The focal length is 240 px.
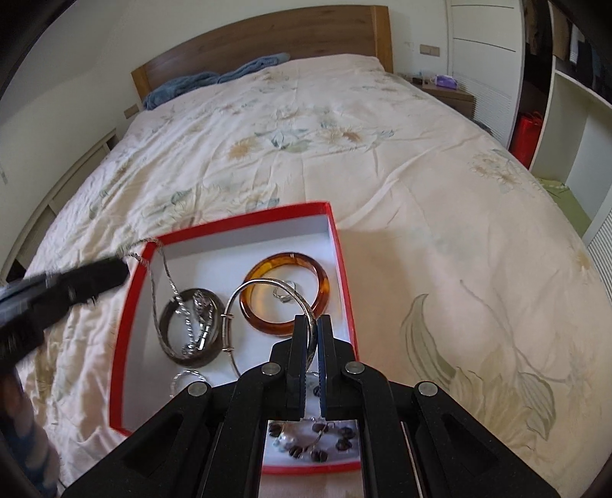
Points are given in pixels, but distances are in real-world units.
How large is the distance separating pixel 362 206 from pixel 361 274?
0.083 metres

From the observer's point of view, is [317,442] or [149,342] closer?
[317,442]

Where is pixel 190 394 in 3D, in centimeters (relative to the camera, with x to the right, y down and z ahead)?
(-4.0, 4.4, 6.2)

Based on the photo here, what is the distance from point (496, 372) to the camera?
123 mm

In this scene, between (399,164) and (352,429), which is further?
(399,164)

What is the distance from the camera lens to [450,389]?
12.9cm

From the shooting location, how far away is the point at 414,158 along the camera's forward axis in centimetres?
28.1

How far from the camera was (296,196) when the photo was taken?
26.8cm

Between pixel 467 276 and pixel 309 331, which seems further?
pixel 467 276

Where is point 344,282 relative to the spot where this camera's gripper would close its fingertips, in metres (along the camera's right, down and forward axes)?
(0.021, -0.022, 0.028)

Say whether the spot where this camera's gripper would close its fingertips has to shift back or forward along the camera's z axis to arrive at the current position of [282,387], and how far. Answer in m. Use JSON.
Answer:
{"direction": "back", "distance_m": 0.054}

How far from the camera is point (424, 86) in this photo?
3.384ft

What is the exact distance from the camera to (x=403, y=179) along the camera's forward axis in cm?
25.5

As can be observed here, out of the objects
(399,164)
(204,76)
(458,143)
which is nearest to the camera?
(399,164)

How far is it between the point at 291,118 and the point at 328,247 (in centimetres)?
41.5

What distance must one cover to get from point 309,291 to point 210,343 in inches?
3.76

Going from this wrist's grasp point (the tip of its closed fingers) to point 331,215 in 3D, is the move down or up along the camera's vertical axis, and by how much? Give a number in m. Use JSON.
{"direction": "up", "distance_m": 0.074}

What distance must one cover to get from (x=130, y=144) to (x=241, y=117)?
2.495 ft

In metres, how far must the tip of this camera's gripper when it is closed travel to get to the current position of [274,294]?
0.077

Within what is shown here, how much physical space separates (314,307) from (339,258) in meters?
0.042

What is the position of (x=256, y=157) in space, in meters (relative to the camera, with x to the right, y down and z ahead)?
(-0.092, -0.173, 0.359)

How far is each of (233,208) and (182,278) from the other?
105 millimetres

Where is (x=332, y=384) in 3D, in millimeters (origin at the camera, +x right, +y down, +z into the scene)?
(7, 43, 75)

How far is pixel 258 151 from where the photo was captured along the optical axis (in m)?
0.372

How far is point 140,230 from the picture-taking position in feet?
0.935

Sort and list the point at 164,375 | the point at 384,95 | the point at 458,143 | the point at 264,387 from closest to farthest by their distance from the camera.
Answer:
1. the point at 264,387
2. the point at 164,375
3. the point at 458,143
4. the point at 384,95

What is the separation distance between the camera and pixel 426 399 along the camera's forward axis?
0.061 m
